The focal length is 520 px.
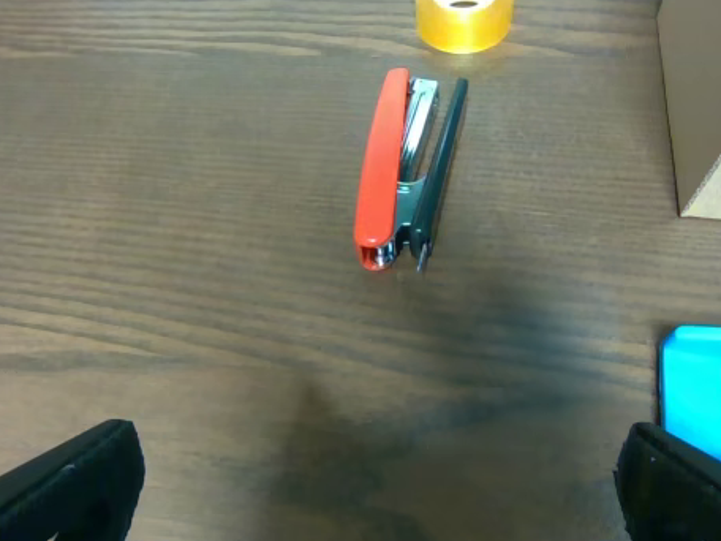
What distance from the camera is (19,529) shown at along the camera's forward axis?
0.224 ft

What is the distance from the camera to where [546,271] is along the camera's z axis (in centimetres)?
20.2

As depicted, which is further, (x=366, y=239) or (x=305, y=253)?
(x=305, y=253)

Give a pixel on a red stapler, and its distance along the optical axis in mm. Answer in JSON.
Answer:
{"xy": [402, 173], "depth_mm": 213}

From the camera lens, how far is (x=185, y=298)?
0.218 m

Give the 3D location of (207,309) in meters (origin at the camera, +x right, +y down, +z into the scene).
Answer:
(-0.063, 0.016, 0.214)

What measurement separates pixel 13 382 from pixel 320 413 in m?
0.127

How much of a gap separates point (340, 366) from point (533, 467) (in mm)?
76

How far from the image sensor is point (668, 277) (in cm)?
19.5

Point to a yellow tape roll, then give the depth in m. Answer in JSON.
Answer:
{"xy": [465, 16], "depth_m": 0.256}

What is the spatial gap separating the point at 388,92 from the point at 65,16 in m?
0.246

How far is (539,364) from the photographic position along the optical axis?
184 millimetres

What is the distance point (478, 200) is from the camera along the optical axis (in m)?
0.224

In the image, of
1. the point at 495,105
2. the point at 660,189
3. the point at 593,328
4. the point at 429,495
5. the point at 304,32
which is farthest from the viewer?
the point at 304,32

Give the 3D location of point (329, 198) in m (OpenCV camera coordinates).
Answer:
(-0.014, -0.033, 0.235)

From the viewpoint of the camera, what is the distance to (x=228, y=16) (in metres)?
0.315

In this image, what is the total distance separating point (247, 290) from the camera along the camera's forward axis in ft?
0.709

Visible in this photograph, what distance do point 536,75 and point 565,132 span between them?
41mm

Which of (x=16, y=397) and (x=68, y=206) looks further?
(x=68, y=206)
